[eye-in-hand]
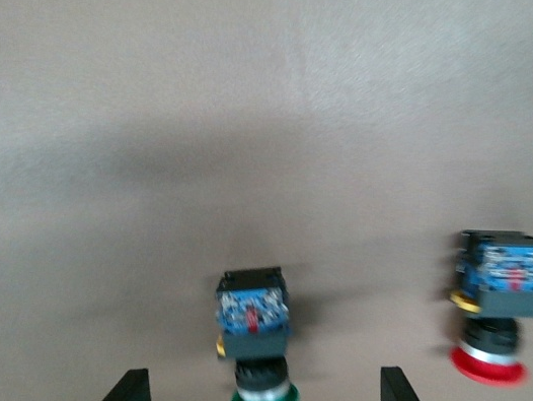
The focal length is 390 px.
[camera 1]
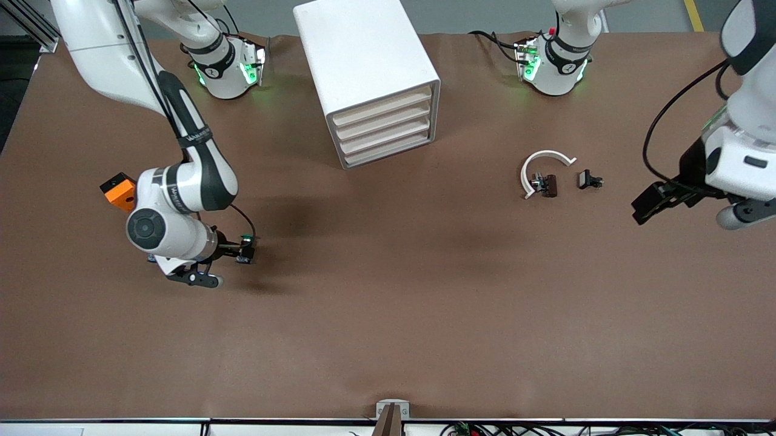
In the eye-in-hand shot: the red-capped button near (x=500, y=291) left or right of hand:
right
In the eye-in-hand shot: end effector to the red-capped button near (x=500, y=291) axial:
0.030 m
